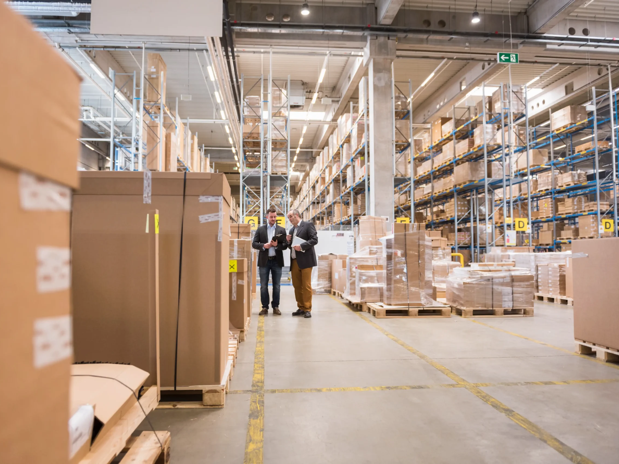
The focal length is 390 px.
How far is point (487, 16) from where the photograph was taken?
11005 mm

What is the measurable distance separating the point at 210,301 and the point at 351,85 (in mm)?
12513

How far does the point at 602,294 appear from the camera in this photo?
3.82m

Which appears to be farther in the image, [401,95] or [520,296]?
[401,95]

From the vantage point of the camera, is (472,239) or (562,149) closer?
(472,239)

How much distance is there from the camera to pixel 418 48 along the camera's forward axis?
1135cm

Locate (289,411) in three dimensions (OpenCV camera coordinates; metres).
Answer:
(-0.13, 1.23, 2.65)

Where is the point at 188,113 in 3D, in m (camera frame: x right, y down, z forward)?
(-5.29, -5.18, 16.77)

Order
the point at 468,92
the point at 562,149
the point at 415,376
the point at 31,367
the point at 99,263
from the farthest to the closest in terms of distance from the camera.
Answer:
1. the point at 562,149
2. the point at 468,92
3. the point at 415,376
4. the point at 99,263
5. the point at 31,367

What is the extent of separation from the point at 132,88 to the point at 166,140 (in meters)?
2.83

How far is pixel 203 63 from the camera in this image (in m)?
12.0

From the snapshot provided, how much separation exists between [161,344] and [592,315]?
413cm

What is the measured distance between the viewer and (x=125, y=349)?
2.37 meters

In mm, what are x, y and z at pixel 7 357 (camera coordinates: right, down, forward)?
(-471, 196, 596)

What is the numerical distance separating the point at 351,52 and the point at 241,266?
916cm

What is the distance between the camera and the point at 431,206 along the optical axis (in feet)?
49.0

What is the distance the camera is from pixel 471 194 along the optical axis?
45.4 feet

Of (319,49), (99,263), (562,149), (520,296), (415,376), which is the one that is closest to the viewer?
(99,263)

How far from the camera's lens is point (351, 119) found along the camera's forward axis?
13051mm

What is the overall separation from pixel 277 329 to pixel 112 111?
8.12 m

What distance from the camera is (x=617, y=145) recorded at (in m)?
13.0

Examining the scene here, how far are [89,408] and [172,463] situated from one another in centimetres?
91

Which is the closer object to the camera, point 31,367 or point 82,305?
point 31,367
